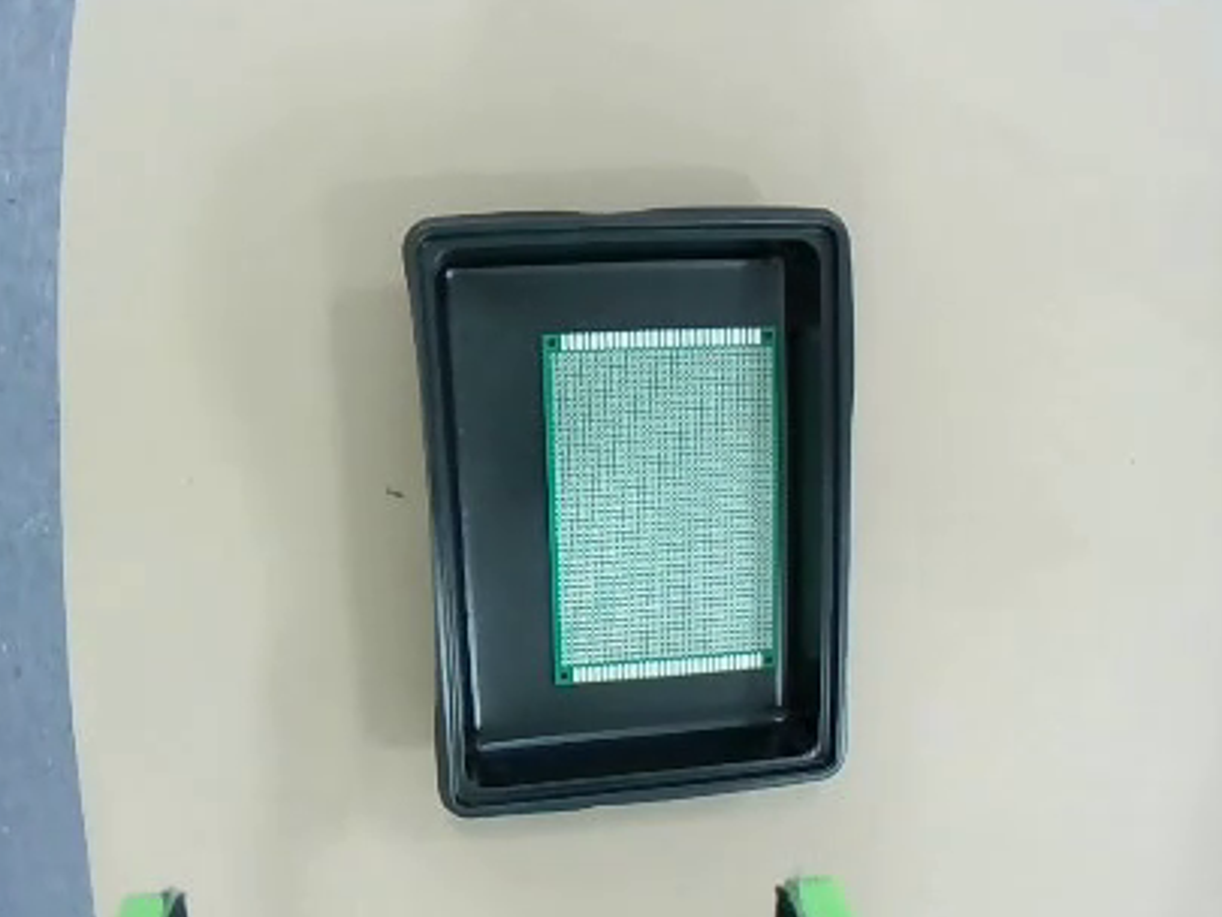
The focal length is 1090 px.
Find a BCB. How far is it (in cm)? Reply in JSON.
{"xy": [662, 511], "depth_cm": 36.0}
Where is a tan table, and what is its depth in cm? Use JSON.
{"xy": [1087, 200], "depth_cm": 34.9}
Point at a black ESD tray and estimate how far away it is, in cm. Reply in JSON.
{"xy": [496, 532], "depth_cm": 35.8}
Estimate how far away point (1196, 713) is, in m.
0.404
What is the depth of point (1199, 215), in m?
0.353
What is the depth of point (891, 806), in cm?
39.9
